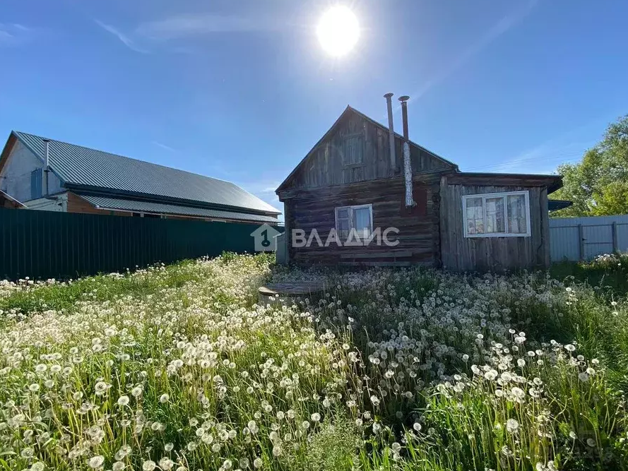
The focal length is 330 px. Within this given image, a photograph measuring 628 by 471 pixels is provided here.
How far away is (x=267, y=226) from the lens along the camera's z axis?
2179 centimetres

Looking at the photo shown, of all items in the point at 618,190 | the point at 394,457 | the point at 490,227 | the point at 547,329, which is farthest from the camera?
the point at 618,190

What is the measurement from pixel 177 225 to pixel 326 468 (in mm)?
14431

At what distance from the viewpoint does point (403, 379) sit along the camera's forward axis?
2.53 m

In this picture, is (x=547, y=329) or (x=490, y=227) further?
(x=490, y=227)

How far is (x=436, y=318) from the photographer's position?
12.4 ft

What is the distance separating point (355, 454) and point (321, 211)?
1034cm

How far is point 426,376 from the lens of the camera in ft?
8.84

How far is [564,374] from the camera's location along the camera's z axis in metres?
2.12

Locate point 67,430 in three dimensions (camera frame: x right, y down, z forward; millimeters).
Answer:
(-1388, 1099, 1861)

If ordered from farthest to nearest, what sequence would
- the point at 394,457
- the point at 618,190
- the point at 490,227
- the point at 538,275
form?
the point at 618,190, the point at 490,227, the point at 538,275, the point at 394,457

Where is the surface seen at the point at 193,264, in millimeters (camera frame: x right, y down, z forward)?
(-4528, 1100, 12426)

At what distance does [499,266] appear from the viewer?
9002mm

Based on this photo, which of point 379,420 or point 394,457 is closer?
point 394,457

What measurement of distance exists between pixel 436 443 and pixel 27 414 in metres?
2.37

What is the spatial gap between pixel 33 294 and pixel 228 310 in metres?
5.38

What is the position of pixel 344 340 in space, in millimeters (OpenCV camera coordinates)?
(303, 1043, 3218)

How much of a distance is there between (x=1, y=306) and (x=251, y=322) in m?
5.72

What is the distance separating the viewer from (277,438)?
5.46ft

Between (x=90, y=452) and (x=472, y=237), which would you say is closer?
(x=90, y=452)

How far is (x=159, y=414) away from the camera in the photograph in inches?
82.2

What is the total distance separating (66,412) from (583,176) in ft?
157

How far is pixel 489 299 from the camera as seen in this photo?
4770 mm
